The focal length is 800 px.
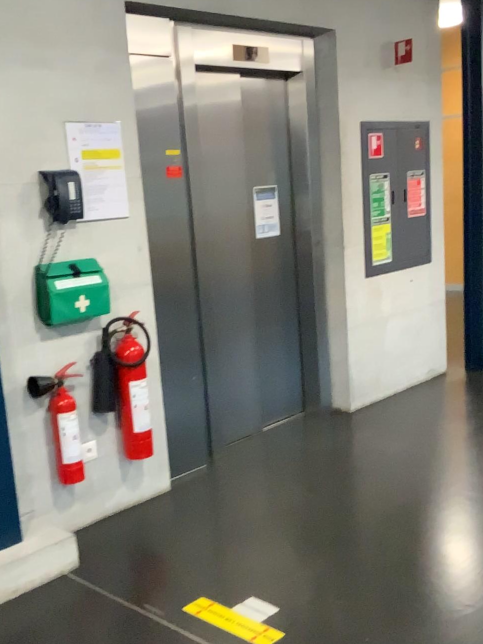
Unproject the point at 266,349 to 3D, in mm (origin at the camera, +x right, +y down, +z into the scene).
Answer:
(156, 173, 4952)

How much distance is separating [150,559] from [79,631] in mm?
538

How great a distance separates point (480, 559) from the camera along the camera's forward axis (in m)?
3.02

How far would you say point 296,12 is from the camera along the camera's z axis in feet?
14.7

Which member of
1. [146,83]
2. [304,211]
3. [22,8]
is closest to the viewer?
[22,8]

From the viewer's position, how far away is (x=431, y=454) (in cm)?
418

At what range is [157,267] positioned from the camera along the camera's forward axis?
3.89 meters

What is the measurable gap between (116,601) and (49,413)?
0.87 meters

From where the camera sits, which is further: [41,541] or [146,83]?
[146,83]

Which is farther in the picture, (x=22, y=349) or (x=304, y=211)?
(x=304, y=211)

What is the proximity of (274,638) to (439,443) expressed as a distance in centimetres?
201

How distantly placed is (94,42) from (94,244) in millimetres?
877

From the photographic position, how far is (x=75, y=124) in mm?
3461

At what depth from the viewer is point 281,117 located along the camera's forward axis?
4879 mm

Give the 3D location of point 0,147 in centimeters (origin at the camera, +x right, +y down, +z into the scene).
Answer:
(-96, -70, 320)

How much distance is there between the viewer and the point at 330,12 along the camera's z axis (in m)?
4.67

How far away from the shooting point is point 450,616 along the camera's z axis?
267 centimetres

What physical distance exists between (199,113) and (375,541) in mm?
2358

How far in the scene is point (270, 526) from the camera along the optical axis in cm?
348

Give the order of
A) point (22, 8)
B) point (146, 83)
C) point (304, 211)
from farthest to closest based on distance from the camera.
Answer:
point (304, 211) > point (146, 83) > point (22, 8)

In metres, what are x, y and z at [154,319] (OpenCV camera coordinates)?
(-0.42, -0.01, 3.87)

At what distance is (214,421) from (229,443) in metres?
0.17
